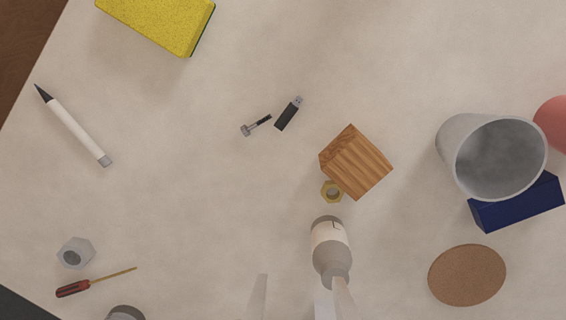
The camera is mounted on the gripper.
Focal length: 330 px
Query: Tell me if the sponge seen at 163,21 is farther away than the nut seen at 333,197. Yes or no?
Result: no
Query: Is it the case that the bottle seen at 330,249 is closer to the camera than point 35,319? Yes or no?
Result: yes
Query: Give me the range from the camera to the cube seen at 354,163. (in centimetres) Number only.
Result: 35.0
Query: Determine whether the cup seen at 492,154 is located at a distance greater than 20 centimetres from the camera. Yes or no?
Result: yes
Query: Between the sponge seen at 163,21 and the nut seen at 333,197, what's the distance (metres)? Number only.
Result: 0.277
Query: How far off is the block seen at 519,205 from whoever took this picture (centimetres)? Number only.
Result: 38.8
